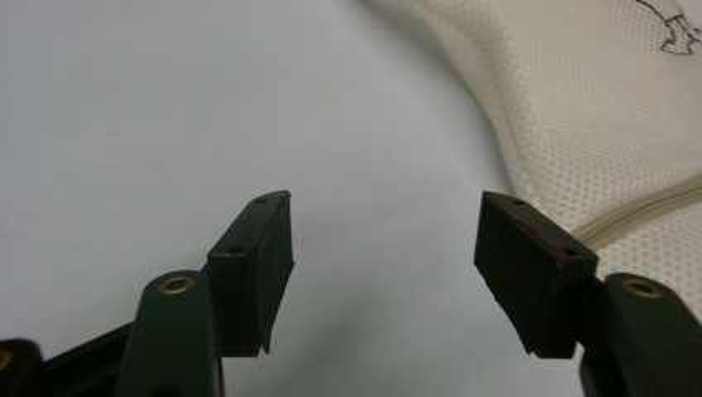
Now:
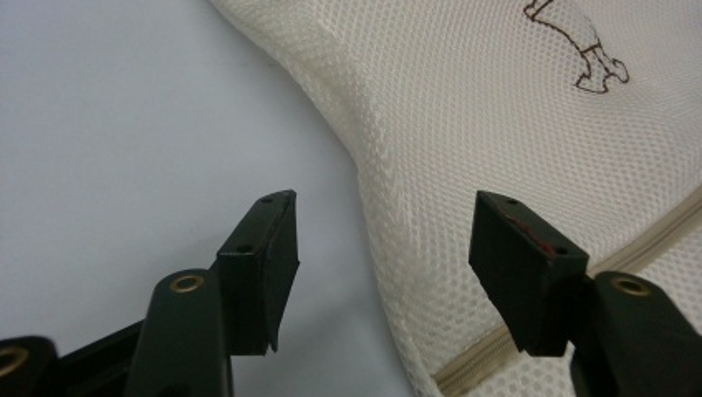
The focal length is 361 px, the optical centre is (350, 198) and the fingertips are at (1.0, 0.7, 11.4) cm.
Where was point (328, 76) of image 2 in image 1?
[464, 20]
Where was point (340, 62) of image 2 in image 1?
[476, 5]
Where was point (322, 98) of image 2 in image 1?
[456, 41]
